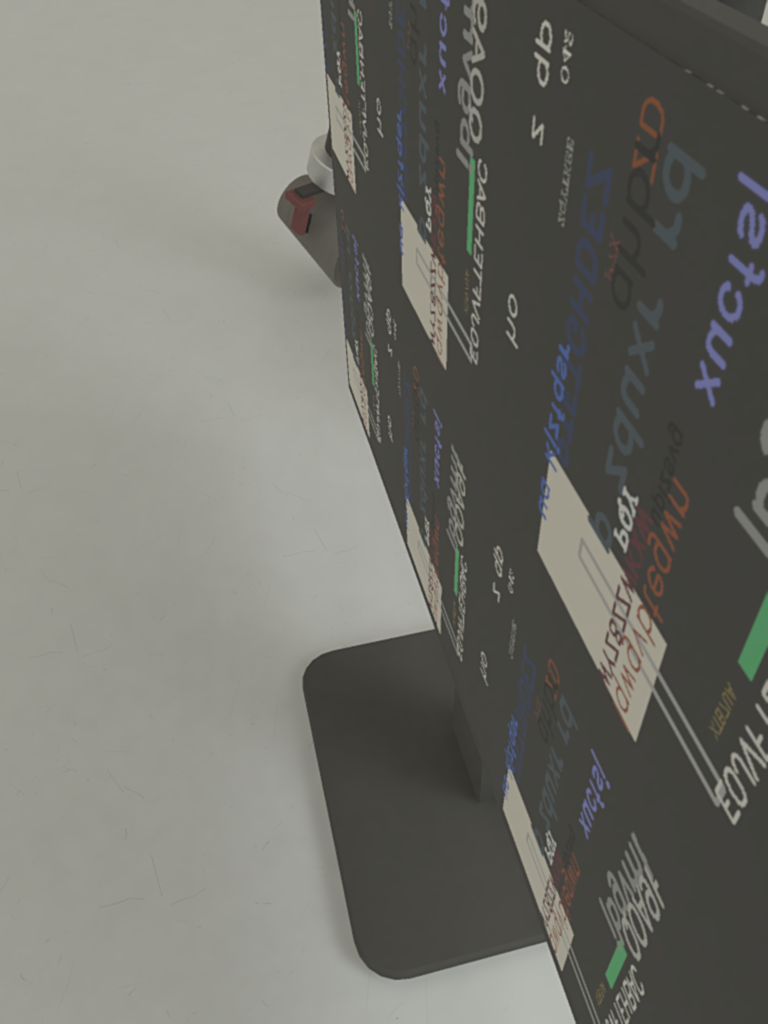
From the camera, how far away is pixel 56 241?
1102 mm

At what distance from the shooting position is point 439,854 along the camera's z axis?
50.1 centimetres

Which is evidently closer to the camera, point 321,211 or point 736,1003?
point 736,1003

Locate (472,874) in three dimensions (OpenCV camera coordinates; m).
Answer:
(0.051, 0.208, 0.492)

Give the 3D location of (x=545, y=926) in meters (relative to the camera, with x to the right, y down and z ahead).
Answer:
(0.071, 0.182, 0.377)

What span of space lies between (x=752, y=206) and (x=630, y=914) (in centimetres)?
21.4

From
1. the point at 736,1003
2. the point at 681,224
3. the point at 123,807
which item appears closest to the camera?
the point at 681,224

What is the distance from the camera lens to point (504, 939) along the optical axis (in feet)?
1.53

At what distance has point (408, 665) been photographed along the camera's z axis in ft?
1.96

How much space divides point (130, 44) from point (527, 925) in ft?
5.88

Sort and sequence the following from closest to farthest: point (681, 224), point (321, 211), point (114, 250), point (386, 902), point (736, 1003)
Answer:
point (681, 224), point (736, 1003), point (386, 902), point (321, 211), point (114, 250)

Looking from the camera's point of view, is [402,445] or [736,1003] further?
[402,445]

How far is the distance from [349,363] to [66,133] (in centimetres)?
99.8

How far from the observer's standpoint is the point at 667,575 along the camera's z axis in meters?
0.20

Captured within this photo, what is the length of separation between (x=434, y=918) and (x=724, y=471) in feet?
1.28

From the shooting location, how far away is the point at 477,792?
1.712ft

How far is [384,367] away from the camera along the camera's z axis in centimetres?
50.8

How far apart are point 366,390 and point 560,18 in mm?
398

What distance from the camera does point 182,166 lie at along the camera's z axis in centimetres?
126.3

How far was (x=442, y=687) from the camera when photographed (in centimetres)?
58.4

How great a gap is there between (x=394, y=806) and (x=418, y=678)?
0.10 m

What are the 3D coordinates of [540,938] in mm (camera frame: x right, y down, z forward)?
(85, 232, 468)

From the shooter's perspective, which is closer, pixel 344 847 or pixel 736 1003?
pixel 736 1003
